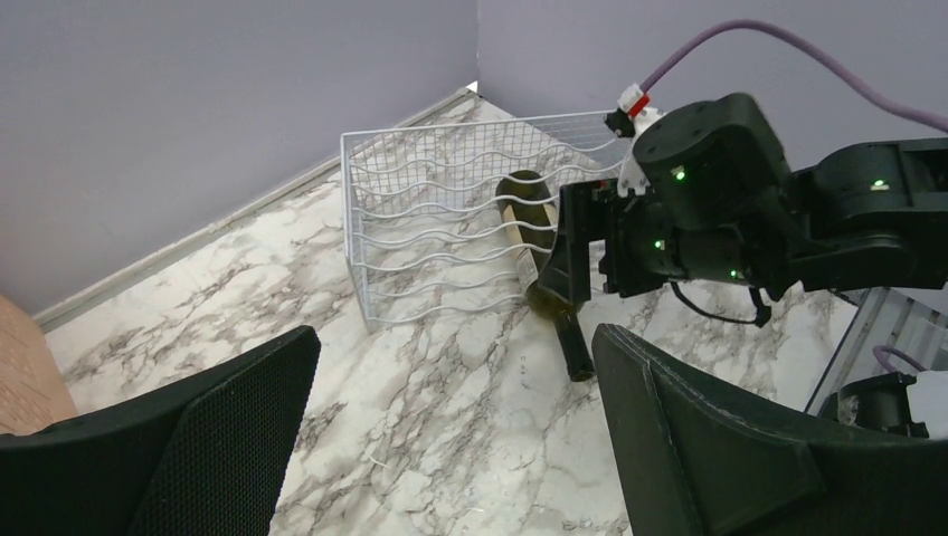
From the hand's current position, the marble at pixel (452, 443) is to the left.
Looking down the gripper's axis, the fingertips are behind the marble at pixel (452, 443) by 0.11 m.
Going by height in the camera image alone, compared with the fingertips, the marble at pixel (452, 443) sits lower.
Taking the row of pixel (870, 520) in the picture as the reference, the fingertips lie above it.
